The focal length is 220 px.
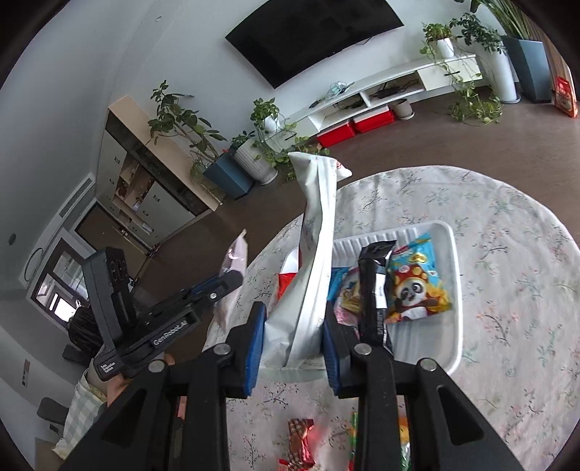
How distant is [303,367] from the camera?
0.096 m

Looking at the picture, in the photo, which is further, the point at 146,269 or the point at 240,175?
the point at 146,269

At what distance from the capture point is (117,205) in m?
3.678

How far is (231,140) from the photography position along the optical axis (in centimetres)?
218.8

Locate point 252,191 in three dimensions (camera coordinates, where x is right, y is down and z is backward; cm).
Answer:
(-44.1, -69.5, -245.9)

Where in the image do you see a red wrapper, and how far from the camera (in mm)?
(301, 435), 193 mm

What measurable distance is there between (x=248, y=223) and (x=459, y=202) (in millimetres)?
1865

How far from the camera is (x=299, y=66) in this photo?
1431 mm

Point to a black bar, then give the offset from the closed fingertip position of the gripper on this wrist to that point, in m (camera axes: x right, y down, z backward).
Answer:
(375, 286), offset (0.093, 0.002, -0.103)

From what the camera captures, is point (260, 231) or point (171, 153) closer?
point (260, 231)

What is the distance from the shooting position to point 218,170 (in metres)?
2.235

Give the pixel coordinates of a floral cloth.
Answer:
(508, 225)

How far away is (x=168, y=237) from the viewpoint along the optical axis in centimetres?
408.3

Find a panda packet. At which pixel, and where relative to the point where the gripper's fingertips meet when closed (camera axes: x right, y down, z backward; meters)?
(417,286), offset (0.134, 0.001, -0.080)

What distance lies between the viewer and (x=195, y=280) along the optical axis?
2.028 m

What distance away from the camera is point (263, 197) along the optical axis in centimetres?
211.7

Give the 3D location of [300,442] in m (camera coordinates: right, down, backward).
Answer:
(0.011, 0.219, -0.185)

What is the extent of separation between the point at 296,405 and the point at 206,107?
267.7cm

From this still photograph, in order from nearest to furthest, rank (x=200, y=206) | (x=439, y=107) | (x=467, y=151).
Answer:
(x=467, y=151) < (x=439, y=107) < (x=200, y=206)

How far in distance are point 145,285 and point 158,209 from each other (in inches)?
55.49

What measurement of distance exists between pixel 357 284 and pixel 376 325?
68 millimetres
